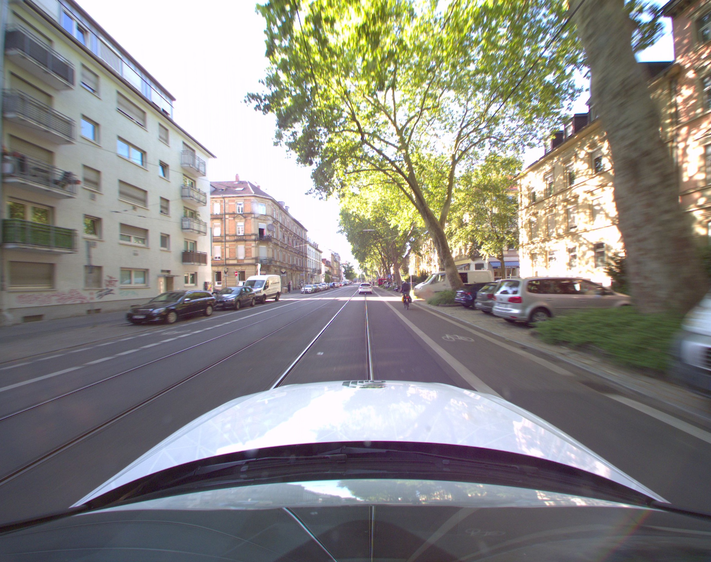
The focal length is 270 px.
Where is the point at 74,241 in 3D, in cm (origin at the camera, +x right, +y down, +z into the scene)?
(-1415, -183, 1316)

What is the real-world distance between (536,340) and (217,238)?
145 feet

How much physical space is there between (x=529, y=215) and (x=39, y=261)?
117ft

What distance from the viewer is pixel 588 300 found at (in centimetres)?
834

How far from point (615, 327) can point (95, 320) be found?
63.3 feet

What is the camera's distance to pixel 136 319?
1136cm

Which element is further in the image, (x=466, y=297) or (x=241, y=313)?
(x=241, y=313)

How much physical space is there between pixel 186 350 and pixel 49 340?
6.05 m

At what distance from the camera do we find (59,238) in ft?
41.2

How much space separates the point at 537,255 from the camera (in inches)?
1052

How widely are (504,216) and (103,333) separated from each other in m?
31.5

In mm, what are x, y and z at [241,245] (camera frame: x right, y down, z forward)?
(-18262, -5099, 40721)

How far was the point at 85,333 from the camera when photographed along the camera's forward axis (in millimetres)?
9766

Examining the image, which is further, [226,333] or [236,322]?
[236,322]

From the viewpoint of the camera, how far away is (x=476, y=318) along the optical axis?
36.1ft

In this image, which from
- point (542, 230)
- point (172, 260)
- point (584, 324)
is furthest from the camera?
point (542, 230)

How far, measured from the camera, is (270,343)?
683 centimetres

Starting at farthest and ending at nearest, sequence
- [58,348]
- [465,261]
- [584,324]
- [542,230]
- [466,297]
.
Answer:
[465,261]
[542,230]
[466,297]
[58,348]
[584,324]

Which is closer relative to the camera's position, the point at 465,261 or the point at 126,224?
the point at 126,224

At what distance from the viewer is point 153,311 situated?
11.5 m

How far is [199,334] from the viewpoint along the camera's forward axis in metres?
8.82

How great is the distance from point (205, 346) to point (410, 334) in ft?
18.0

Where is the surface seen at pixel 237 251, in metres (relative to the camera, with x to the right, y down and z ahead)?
(-18.96, -4.31, 41.07)
